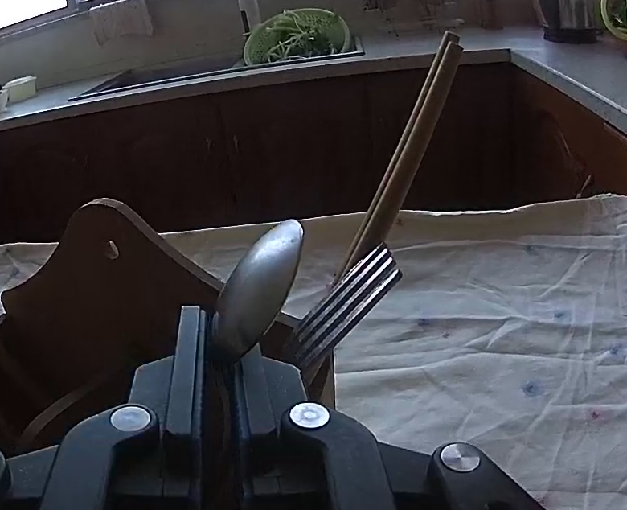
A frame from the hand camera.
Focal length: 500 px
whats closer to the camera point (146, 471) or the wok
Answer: not in this picture
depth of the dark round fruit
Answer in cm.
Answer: not found
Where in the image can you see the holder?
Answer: (76, 308)
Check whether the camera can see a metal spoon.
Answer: yes
